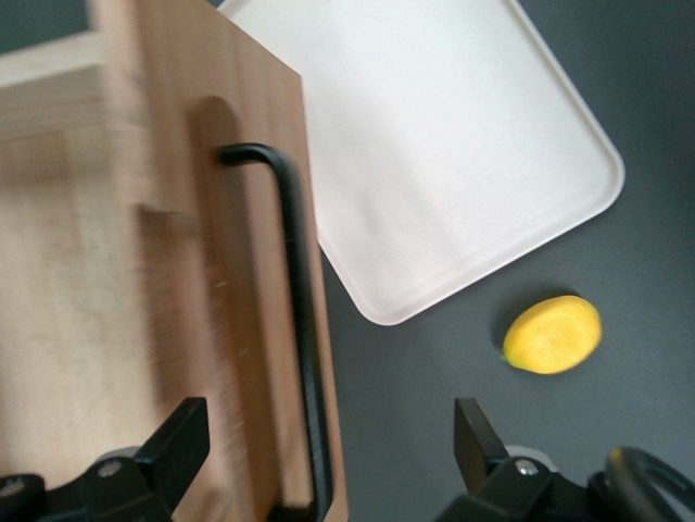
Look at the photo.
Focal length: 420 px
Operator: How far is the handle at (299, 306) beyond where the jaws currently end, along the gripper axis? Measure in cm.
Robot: 2.0 cm
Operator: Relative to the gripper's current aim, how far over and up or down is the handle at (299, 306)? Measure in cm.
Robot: 1.2 cm to the left, then 3.3 cm up
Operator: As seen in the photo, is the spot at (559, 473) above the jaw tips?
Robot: no
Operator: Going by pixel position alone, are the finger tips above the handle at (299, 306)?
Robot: no
